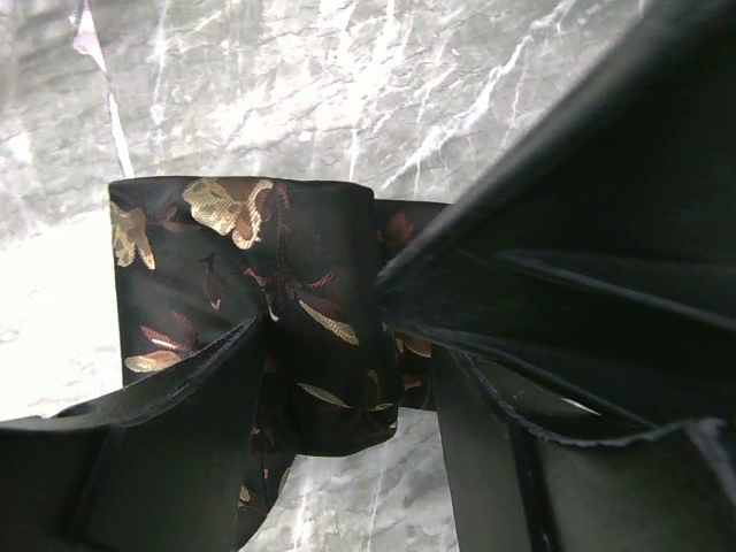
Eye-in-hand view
Query: What's the extra depth of point (518,135) beyond point (352,186)? Reply in plain English.
Result: Roughly 5.2 centimetres.
Query: Point (376,231) is how far from point (518,135)? Reply in plain English.
Result: About 8.3 centimetres.
Query: does point (376,231) sit further than 10 centimetres away from the lens
Result: Yes.
Query: Is it point (656,240) or point (243,223) that's farther from the camera? Reply in plain English.
Result: My answer is point (243,223).
Query: what depth is point (220,320) at
Reply in plain English.
Result: Its depth is about 13.6 centimetres.
Query: Range to point (722,361)? Reply in plain English.
Result: It's about 6.7 centimetres away.
Query: Please compute the straight-line distance between point (220,320) and point (243,223). Reply in plain English.
Result: Straight line: 3.1 centimetres.
